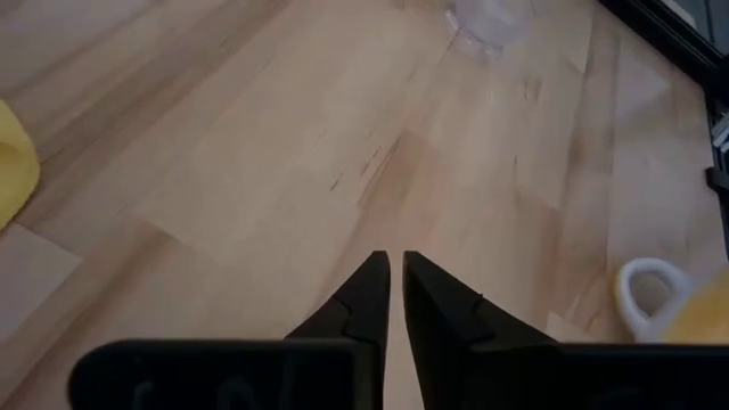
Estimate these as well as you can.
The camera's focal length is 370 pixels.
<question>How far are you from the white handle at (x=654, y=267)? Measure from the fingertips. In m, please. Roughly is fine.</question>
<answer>0.29 metres in a straight line.</answer>
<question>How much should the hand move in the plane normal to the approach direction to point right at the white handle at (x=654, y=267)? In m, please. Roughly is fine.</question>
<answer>It's 0.22 metres to the right and 0.09 metres down in the gripper's frame.</answer>
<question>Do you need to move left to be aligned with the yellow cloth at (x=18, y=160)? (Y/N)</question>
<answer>Y</answer>
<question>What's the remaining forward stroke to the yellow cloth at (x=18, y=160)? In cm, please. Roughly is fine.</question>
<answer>4 centimetres more.</answer>
